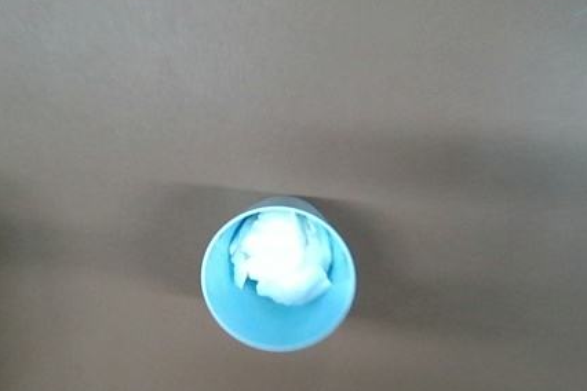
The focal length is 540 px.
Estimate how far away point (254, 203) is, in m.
0.341
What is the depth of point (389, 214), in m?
0.338
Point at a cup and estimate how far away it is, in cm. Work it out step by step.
Pixel: (266, 325)
Opposite edges: (221, 327), (333, 231)
Size in pixels = √((333 - 221)² + (327 - 231)²) = 148 px
Physical size ≈ 8.4 cm
Depth = focal length · physical size / size in pixels = 540 · 8.4 / 148 = 30.6 cm
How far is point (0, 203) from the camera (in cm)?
35.3
